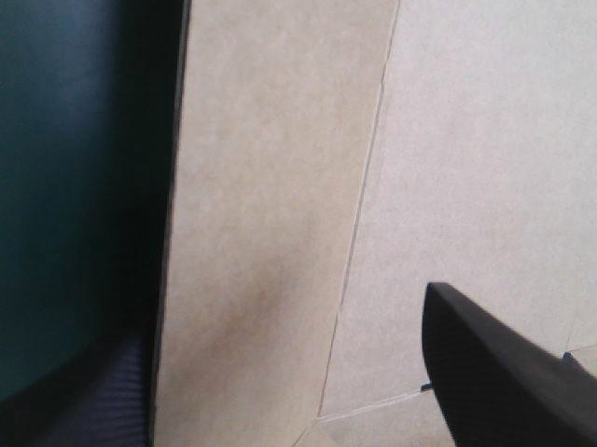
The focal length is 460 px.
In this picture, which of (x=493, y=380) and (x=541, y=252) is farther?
(x=541, y=252)

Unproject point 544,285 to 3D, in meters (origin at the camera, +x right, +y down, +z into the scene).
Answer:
(0.147, 0.050, 0.274)

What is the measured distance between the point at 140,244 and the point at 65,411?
0.082 meters

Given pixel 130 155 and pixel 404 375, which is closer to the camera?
pixel 130 155

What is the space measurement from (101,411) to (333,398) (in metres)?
0.156

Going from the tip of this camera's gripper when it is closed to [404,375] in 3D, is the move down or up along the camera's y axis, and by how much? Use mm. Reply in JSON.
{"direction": "down", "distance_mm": 57}

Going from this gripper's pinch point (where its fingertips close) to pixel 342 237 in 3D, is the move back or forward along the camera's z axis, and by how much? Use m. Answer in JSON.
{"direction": "forward", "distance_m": 0.063}

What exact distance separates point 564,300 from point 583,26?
0.533 feet

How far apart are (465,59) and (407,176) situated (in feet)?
0.182

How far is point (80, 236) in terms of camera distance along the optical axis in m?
0.140

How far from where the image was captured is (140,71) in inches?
5.25

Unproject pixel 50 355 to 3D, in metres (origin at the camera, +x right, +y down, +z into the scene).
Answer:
(-0.076, 0.049, 0.146)

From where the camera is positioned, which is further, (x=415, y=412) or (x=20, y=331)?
(x=415, y=412)

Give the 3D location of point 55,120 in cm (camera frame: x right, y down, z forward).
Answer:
(-6.7, -2.2, 13.0)

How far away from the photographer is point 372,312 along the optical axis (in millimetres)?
211

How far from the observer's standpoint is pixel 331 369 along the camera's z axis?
0.208m

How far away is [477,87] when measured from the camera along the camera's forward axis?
0.205m

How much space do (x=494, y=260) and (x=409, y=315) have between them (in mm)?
60

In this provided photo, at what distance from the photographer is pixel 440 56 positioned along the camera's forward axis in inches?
7.49

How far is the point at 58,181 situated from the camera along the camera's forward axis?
0.440 ft

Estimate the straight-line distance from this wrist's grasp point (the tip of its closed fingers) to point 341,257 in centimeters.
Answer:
7.0

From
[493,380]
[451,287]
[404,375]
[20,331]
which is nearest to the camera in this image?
[493,380]

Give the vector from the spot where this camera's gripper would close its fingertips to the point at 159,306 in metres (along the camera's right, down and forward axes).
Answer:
(-0.030, -0.009, -0.022)

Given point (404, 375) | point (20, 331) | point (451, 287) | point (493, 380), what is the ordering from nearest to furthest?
point (493, 380)
point (451, 287)
point (20, 331)
point (404, 375)

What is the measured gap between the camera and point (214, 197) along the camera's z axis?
10.3cm

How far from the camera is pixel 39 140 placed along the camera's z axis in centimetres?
12.9

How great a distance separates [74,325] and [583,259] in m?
0.284
